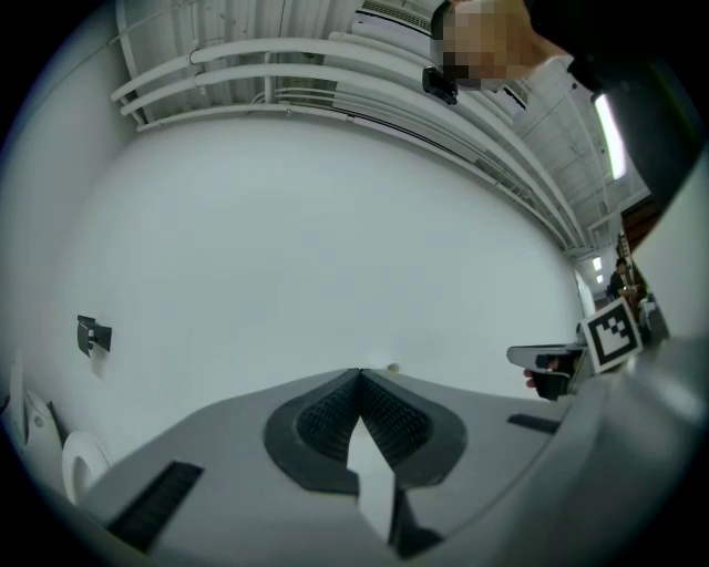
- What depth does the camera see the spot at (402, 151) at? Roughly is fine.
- Roughly 0.96 metres from the viewpoint.
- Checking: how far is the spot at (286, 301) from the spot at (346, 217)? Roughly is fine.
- 0.40 metres
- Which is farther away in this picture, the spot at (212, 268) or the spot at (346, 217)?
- The spot at (346, 217) is further.
